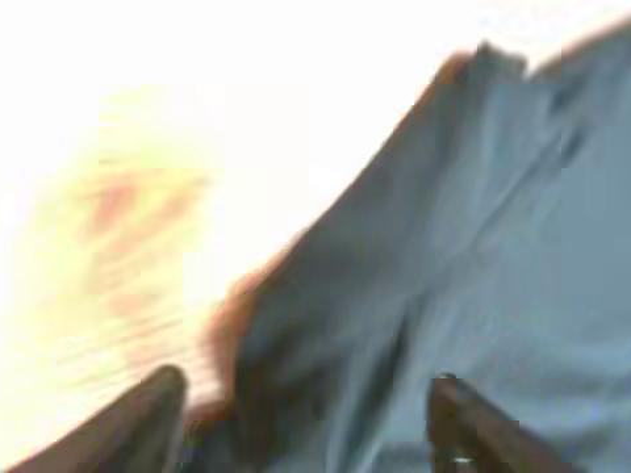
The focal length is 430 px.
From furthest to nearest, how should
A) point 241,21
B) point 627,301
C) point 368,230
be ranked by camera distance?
point 627,301, point 368,230, point 241,21

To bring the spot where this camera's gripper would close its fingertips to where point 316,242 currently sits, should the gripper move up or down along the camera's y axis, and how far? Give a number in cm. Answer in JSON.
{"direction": "up", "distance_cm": 3.2}

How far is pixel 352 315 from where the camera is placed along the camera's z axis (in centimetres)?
18.1

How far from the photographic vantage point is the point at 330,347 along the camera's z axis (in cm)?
18.3

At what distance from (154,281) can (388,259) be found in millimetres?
96

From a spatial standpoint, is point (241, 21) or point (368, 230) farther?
point (368, 230)

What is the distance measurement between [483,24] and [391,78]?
41 millimetres

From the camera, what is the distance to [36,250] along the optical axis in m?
0.163

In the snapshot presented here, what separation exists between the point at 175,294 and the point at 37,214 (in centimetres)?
6.0

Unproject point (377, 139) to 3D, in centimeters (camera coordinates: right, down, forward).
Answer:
(2.5, -3.8, 17.0)

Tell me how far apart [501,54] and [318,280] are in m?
0.115

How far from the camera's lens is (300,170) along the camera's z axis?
0.169 m

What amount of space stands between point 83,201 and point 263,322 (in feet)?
0.278

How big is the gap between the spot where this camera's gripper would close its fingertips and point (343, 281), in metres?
0.085

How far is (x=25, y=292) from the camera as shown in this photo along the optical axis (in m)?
0.166

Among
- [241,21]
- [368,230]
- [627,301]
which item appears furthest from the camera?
[627,301]

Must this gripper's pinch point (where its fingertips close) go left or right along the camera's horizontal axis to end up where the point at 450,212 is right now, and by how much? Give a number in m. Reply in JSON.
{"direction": "right", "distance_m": 0.058}

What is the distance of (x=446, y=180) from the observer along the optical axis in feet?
0.575

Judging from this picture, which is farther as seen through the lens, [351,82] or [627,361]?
[627,361]

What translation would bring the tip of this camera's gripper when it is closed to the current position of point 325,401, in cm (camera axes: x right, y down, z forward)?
(0.6, 4.0, 9.5)

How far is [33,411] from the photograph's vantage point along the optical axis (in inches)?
7.02

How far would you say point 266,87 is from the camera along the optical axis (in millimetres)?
160

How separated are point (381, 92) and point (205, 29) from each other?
0.226 ft

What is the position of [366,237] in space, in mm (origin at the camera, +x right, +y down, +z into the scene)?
(21, 0, 176)

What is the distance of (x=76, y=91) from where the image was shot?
0.498 feet

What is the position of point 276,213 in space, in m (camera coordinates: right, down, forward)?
(-0.016, -0.009, 0.172)
